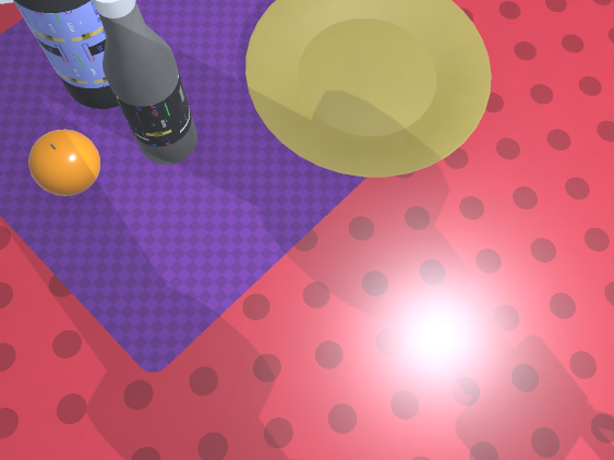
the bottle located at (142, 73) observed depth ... 54.0 centimetres.
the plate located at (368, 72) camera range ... 71.9 centimetres.
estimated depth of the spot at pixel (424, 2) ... 73.9 centimetres.
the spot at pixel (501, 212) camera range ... 66.7 centimetres.
